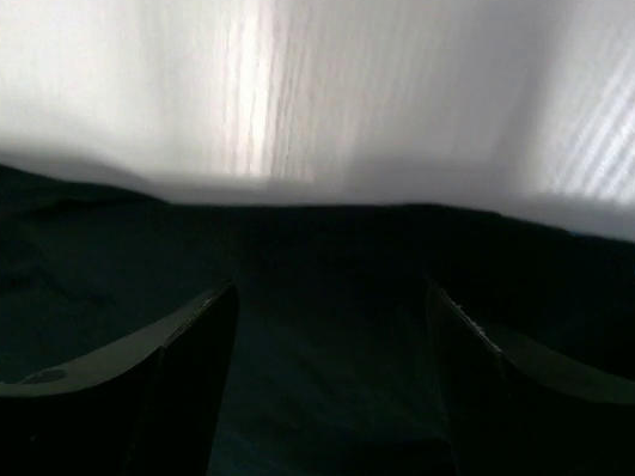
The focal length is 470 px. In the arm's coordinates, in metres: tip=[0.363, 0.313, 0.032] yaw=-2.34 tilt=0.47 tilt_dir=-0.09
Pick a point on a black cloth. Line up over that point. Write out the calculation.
Black cloth: at (323, 256)
Where the gripper would land: (339, 267)
Offset right in the image ≈ -0.006 m
Offset up in the image ≈ 0.003 m
Image right, in the arm's axes = (cos(yaw), sin(yaw)) = (cos(-2.34), sin(-2.34)) = (-0.696, -0.718)
Image up, in the arm's axes = (-sin(yaw), cos(yaw)) = (0.718, -0.696)
Move = offset right × image right + offset up × image up = -0.006 × (-0.696, -0.718) + 0.003 × (0.718, -0.696) = (0.006, 0.002) m
Goal = tip + move = (0.363, 0.313) + (0.006, 0.002) = (0.369, 0.315) m
Distance to move = √(0.006² + 0.002²) = 0.006 m
Lined up already (within 0.02 m)? 0.006 < 0.02, so yes
